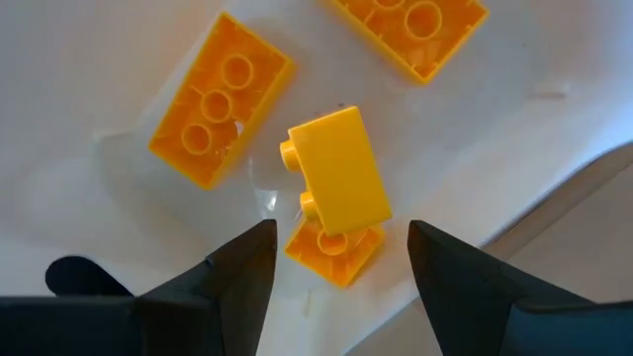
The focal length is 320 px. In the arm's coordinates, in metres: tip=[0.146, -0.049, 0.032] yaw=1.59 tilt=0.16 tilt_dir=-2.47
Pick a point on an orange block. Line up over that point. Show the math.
Orange block: at (334, 255)
Where the gripper would land: (348, 236)
Error right in the image ≈ -0.006 m
Error up in the image ≈ -0.024 m
Image right, in the arm's axes = (cos(yaw), sin(yaw)) = (cos(1.59), sin(1.59)) = (-0.019, 1.000)
Image up, in the arm's axes = (-sin(yaw), cos(yaw)) = (-1.000, -0.019)
Move = error right × image right + error up × image up = -0.006 × (-0.019, 1.000) + (-0.024) × (-1.000, -0.019) = (0.024, -0.006) m
Target = tip + move = (0.146, -0.049) + (0.024, -0.006) = (0.170, -0.055) m
Distance to move = √(0.024² + (-0.006)²) = 0.025 m
Lined up before the move (within 0.02 m)? 0.025 ≥ 0.02, so no
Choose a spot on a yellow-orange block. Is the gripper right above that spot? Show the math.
Yellow-orange block: at (240, 70)
Where the gripper would land: (348, 236)
Error right in the image ≈ -0.044 m
Error up in the image ≈ 0.058 m
Image right, in the arm's axes = (cos(yaw), sin(yaw)) = (cos(1.59), sin(1.59)) = (-0.019, 1.000)
Image up, in the arm's axes = (-sin(yaw), cos(yaw)) = (-1.000, -0.019)
Move = error right × image right + error up × image up = -0.044 × (-0.019, 1.000) + 0.058 × (-1.000, -0.019) = (-0.057, -0.045) m
Target = tip + move = (0.146, -0.049) + (-0.057, -0.045) = (0.089, -0.094) m
Distance to move = √((-0.057)² + (-0.045)²) = 0.073 m
Lined up (within 0.02 m)? 0.073 ≥ 0.02, so no
